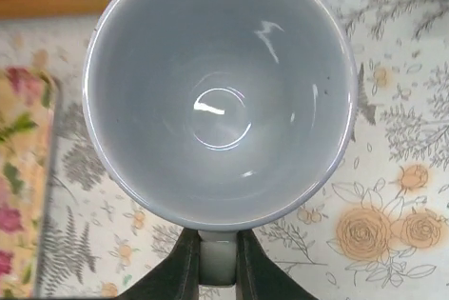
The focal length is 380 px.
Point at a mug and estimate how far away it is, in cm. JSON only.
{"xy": [220, 73], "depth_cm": 14.4}
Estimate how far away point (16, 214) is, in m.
0.388
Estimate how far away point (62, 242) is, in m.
0.375
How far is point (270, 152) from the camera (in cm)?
13.4
